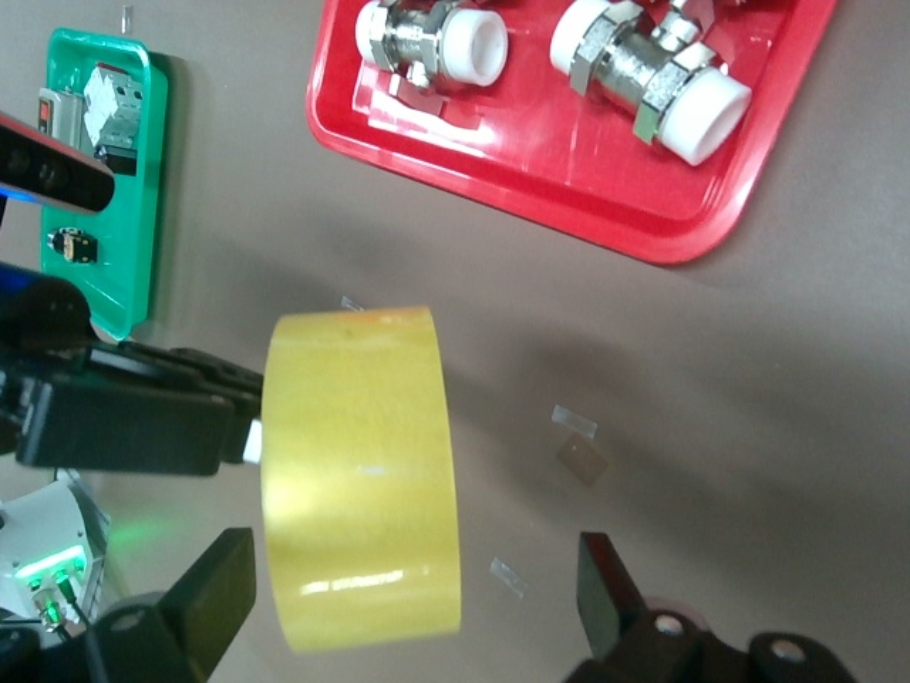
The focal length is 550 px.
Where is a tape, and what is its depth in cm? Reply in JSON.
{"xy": [359, 480], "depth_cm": 15.5}
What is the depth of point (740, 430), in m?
0.297
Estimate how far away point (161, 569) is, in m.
0.702
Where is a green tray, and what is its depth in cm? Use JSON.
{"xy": [115, 283], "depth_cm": 68.5}
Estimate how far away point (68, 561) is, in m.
0.788
